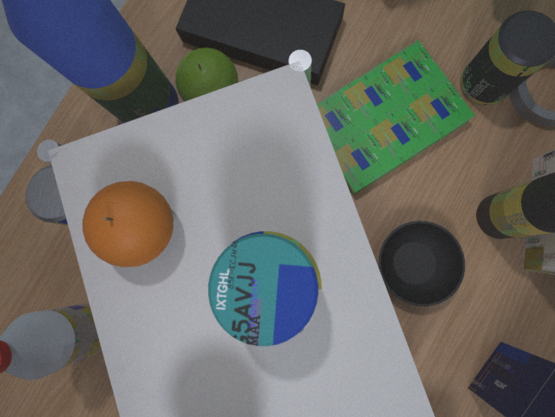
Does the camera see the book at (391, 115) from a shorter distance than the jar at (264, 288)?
Nope
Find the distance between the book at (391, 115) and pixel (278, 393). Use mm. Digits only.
382
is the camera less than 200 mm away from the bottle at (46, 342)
Nope
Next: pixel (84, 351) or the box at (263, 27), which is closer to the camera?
pixel (84, 351)
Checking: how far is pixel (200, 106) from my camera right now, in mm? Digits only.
369
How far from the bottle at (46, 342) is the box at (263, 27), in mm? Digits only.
459
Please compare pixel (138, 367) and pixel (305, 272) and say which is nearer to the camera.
pixel (305, 272)
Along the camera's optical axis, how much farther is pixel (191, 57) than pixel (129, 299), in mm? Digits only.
179
